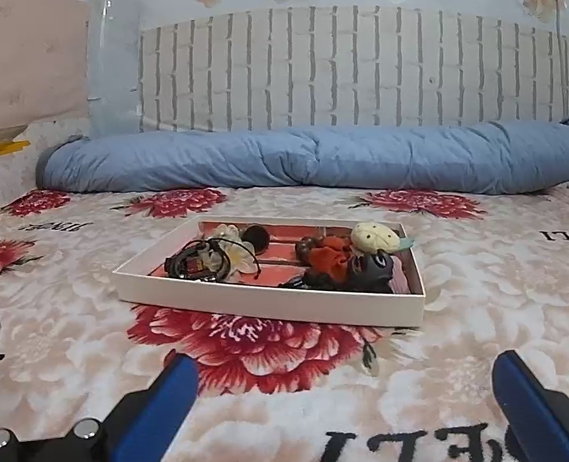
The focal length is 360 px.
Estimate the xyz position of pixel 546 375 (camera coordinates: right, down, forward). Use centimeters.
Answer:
(20.3, 11.5, 21.1)

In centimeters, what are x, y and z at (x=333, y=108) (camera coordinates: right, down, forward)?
(17.2, -45.8, 128.0)

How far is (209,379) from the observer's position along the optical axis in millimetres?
262

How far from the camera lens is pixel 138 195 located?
3.172ft

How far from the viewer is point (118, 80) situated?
4.485 feet

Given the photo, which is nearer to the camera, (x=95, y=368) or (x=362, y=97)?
(x=95, y=368)

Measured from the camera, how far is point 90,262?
0.490 meters

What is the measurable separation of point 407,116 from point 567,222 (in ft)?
2.549

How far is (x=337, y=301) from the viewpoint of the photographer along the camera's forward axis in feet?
1.043

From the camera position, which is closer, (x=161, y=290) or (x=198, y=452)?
(x=198, y=452)

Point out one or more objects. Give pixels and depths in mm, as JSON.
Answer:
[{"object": "shallow white tray", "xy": [273, 301], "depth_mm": 332}, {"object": "orange scrunchie", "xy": [331, 258], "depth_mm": 391}, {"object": "rolled blue quilt", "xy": [337, 161], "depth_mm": 903}, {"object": "black hair clip", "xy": [372, 269], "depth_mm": 347}]

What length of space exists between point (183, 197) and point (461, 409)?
80.1 centimetres

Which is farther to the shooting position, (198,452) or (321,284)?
(321,284)

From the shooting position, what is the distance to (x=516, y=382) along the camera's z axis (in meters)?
0.080

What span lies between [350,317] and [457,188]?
0.674m

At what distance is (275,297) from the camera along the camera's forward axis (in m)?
0.330

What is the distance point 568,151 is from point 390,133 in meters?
0.511

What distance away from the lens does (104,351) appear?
294 mm
